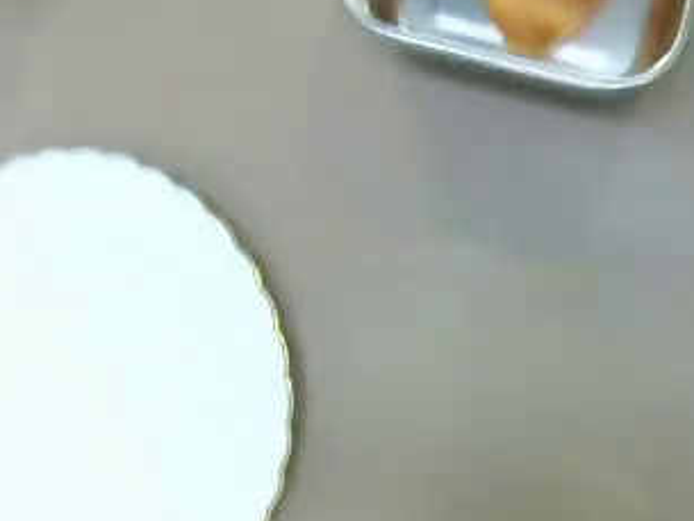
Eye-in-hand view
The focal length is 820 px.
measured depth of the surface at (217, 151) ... 36 centimeters
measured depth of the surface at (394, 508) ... 33 centimeters
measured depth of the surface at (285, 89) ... 35 centimeters
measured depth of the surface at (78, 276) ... 36 centimeters
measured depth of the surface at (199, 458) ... 35 centimeters
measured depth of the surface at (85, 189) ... 36 centimeters
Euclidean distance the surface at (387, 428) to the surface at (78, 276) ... 16 centimeters
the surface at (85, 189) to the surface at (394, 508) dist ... 20 centimeters
